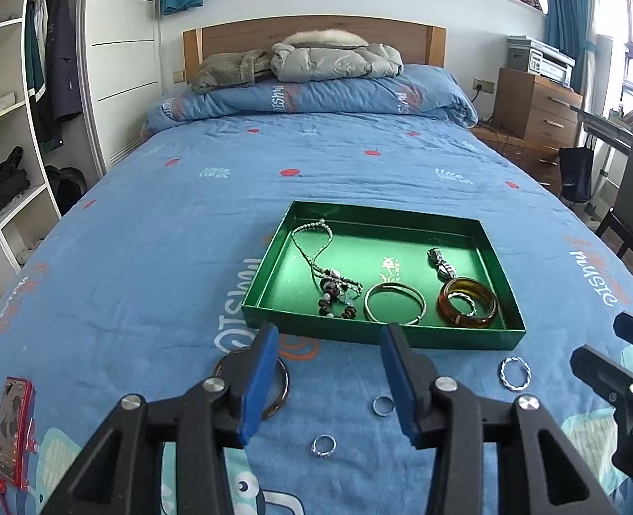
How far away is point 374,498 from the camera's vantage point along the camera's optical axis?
0.167 metres

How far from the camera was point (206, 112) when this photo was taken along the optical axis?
110.0cm

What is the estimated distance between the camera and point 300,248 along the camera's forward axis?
0.397m

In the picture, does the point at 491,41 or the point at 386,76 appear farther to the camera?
the point at 491,41

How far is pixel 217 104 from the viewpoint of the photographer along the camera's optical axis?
1097 mm

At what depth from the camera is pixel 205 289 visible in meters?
0.342

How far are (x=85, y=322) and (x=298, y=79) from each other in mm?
1167

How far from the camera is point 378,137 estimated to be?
0.845 m

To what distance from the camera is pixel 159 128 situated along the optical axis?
3.581ft

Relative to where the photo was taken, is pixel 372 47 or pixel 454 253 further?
pixel 372 47

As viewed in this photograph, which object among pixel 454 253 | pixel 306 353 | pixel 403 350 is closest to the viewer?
pixel 403 350

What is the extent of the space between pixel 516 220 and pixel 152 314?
63.5cm

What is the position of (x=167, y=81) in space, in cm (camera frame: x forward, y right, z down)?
(145.7, -100.1, -114.8)

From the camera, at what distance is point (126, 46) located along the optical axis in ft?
3.248

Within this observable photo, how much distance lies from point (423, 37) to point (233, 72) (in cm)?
111.8

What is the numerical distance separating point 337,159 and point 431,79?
90.6 cm

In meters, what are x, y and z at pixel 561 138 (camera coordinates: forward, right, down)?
(1.241, 1.570, -0.767)

